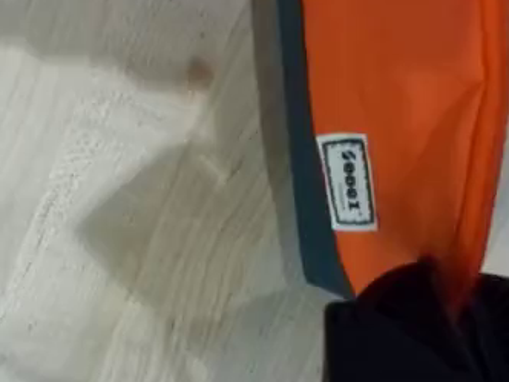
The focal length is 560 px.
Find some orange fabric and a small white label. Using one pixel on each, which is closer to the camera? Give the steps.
Orange fabric: at (405, 23), depth ~ 16.8 cm
Small white label: at (344, 144), depth ~ 20.6 cm
Comparison: 16.8 < 20.6
Closer to the camera: orange fabric
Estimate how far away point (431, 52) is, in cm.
16.6
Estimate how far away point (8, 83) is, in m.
0.219
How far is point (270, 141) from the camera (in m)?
0.249
